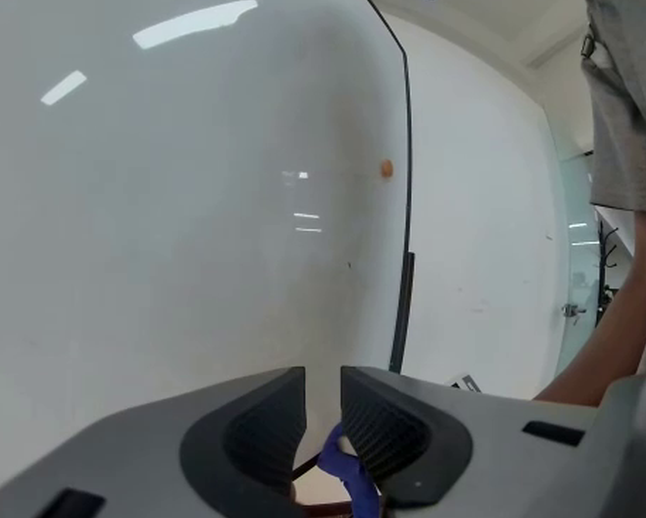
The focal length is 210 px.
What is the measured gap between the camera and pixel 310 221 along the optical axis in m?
0.219

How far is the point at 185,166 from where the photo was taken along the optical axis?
125mm

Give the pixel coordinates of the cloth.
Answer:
(355,473)

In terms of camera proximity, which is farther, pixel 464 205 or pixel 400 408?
pixel 464 205

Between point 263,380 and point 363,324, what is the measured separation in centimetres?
25.1

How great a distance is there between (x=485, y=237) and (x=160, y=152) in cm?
103.7

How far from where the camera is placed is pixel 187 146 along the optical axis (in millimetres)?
123

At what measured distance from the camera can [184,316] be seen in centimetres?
13.0

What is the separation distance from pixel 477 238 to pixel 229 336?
956 millimetres

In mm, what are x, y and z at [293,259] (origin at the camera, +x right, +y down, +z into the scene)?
(-29, 1, 204)

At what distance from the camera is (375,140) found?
31.7cm

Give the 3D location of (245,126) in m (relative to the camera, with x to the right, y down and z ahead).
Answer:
(-0.064, -0.109, 0.154)

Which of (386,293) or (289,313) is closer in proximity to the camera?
(289,313)

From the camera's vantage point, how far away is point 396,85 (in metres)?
0.392

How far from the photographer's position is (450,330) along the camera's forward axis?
76.2cm

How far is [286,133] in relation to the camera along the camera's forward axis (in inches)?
7.34

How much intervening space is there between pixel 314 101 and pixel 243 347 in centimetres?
26.3

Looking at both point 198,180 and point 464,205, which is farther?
point 464,205
